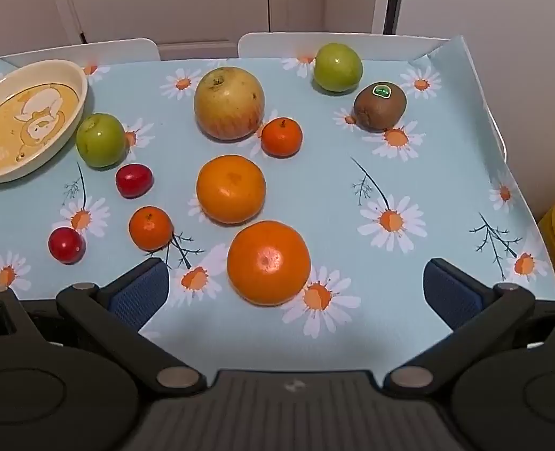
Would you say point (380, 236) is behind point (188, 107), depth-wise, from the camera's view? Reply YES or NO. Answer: NO
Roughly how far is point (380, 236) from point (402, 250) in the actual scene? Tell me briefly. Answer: That's roughly 2.2cm.
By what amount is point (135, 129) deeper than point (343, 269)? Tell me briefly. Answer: Point (135, 129) is 8.8cm farther back.
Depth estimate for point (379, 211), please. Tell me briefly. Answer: Point (379, 211) sits about 35.1cm away.
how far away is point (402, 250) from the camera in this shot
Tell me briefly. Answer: Point (402, 250) sits about 33.0cm away.
